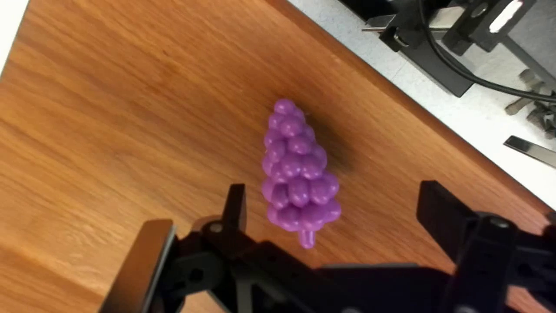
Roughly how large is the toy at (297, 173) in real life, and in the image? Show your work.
Real size: about 8.2 cm
Edge pixels: (282, 99), (312, 246)
Size in pixels = sqrt((312 - 282)^2 + (246 - 99)^2) = 150 px
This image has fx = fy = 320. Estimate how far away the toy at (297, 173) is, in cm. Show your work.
Depth = focal length * real size / size in pixels = 320 * 8.2 / 150 = 17.5 cm
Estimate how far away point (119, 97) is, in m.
0.189
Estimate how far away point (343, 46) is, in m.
0.184
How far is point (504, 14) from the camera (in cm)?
16.2
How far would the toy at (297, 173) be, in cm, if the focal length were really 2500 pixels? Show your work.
Depth = focal length * real size / size in pixels = 2500 * 8.2 / 150 = 136.7 cm
